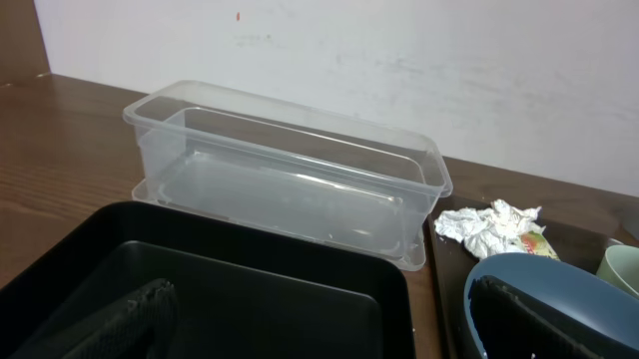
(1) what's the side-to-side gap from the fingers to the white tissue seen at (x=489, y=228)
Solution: 21.0 centimeters right, roughly.
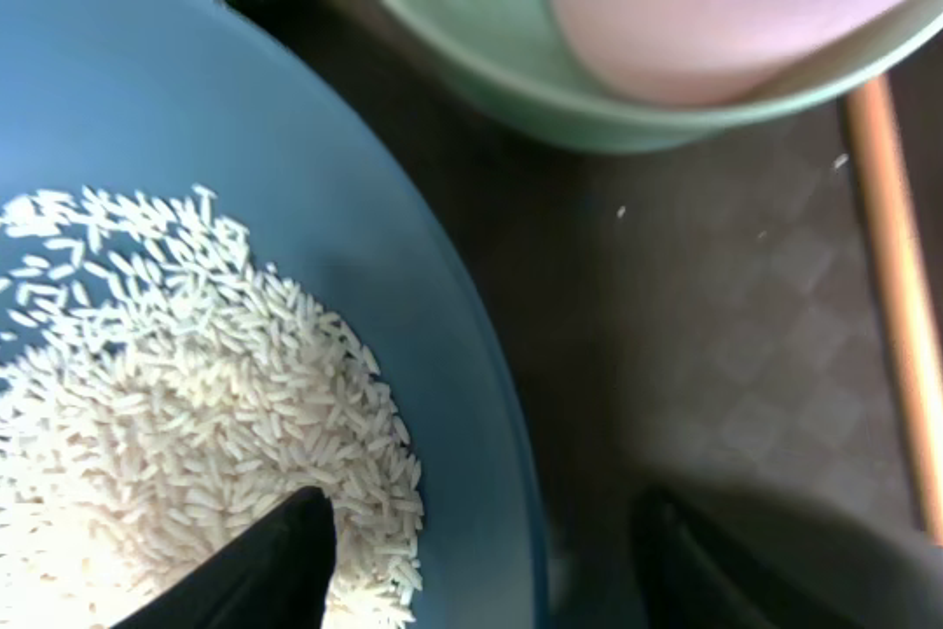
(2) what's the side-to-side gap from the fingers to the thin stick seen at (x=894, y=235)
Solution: 9.4 centimeters right, roughly.
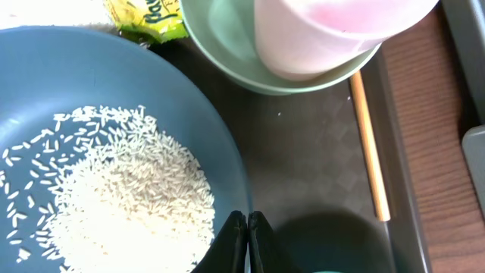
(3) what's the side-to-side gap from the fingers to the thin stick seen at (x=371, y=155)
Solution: 8.9 centimeters right, roughly.
